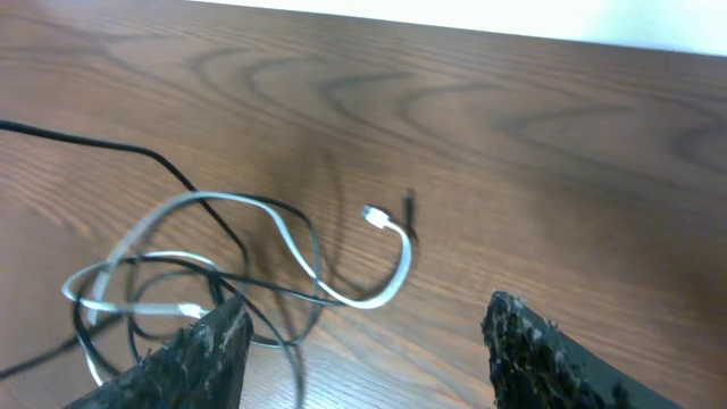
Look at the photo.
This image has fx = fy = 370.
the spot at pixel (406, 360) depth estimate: 30.4 cm
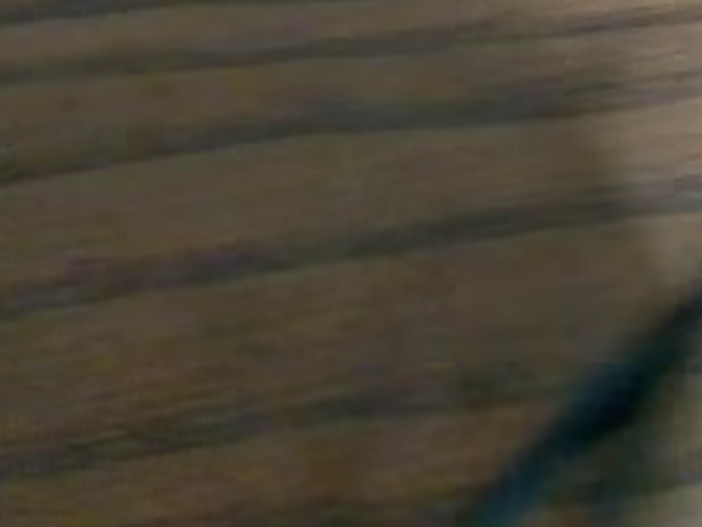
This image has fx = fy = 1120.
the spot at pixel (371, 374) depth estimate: 11.2 cm
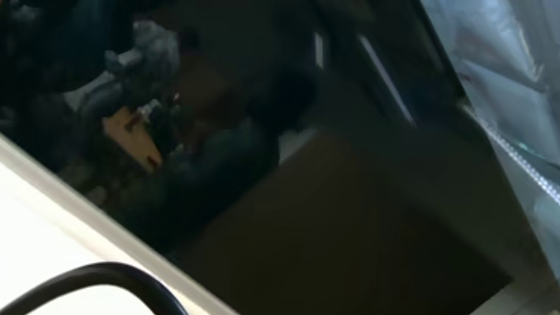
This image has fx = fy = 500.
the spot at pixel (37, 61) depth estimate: 55.4 cm
